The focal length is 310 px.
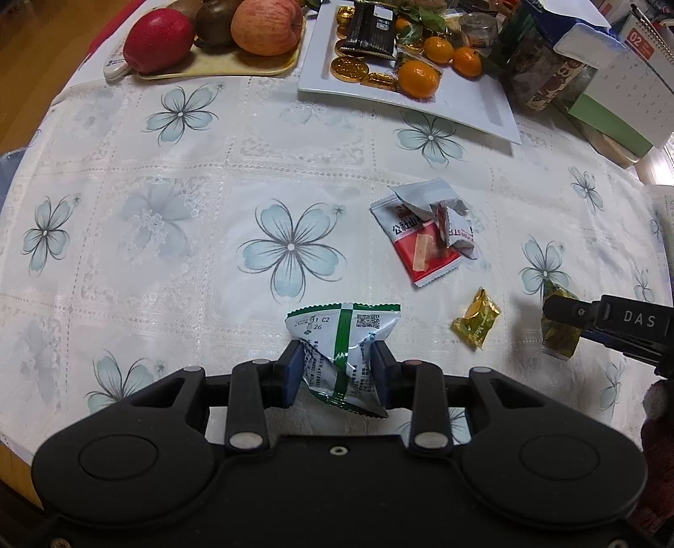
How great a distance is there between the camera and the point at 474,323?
0.771 ft

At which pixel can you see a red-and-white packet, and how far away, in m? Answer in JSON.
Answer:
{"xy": [426, 240], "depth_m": 0.246}

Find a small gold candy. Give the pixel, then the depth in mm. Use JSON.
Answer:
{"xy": [476, 323], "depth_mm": 235}

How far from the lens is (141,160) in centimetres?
23.4

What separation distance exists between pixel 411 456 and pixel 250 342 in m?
0.179

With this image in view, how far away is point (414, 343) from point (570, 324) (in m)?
0.120

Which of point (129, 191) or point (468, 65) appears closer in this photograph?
point (129, 191)

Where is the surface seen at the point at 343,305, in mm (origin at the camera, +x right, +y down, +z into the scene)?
(2, 16, 160)

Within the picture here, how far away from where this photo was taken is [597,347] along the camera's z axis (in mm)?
265

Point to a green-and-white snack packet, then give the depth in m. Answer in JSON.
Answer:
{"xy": [343, 358], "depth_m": 0.144}

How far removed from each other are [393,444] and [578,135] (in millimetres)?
546

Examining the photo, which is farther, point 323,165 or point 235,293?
point 323,165

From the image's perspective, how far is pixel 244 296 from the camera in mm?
224

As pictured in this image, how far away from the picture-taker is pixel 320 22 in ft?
0.966

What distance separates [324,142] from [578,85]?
1.203 ft

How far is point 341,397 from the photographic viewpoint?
141 millimetres

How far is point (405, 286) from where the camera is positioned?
0.246 meters

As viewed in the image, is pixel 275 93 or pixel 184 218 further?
pixel 275 93

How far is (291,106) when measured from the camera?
0.271 m

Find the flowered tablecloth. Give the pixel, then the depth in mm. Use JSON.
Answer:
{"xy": [169, 211], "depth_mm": 229}

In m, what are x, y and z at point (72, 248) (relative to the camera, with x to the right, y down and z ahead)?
(-0.240, -0.024, 0.205)
